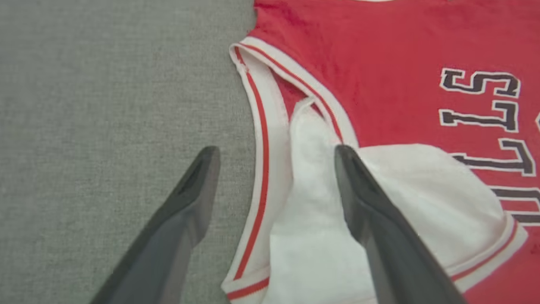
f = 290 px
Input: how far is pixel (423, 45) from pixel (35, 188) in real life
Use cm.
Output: 28.3 cm
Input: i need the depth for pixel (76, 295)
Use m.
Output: 0.141 m
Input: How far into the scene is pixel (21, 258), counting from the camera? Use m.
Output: 0.143 m
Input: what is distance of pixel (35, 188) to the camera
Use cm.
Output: 15.5 cm
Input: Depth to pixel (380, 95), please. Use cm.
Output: 20.2 cm
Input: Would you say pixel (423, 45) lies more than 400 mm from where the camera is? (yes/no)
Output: no
